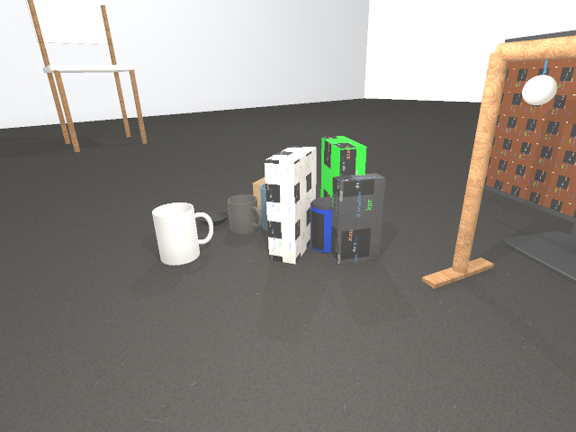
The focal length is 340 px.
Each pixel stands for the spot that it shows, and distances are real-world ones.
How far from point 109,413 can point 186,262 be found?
354 mm

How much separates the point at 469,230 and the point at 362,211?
0.193 m

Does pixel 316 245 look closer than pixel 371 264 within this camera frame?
No

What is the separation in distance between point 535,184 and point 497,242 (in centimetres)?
15.4

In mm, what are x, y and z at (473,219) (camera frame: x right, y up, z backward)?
(330, -6, -605)

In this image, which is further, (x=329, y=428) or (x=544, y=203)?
(x=544, y=203)

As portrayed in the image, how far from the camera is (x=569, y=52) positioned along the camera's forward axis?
43.0 centimetres

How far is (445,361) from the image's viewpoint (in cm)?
46.5

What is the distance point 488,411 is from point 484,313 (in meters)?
0.196

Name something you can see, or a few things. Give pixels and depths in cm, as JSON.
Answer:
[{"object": "mug", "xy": [178, 232], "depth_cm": 70.2}, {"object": "box", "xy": [290, 202], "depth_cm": 66.8}, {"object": "ball", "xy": [539, 90], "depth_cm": 46.2}]

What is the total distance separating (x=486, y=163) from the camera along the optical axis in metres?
0.568

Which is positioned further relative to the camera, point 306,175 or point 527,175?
point 527,175

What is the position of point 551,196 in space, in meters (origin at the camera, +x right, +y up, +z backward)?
(0.568, 0.042, -0.734)

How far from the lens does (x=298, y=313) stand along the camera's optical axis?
0.567 m

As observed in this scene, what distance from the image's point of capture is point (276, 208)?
68.4 centimetres

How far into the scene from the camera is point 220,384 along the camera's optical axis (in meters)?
0.439

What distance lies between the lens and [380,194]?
2.199 ft

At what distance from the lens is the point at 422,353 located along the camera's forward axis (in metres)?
0.480
